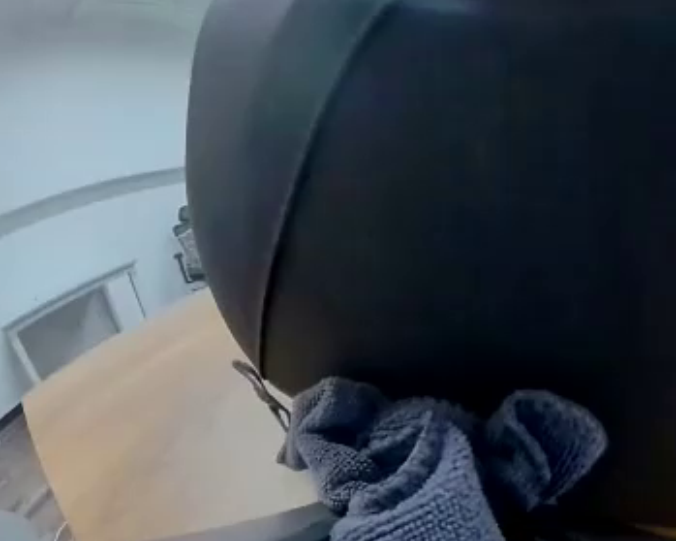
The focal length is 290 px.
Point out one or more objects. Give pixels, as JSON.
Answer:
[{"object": "bunched grey cloth", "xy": [425, 532]}]

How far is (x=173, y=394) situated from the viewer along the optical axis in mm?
261

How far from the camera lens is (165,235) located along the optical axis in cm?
323.9

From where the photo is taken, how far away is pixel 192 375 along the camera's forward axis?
29.0cm

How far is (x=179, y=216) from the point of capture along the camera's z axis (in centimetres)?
331.8

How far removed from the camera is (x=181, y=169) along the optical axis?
3333mm
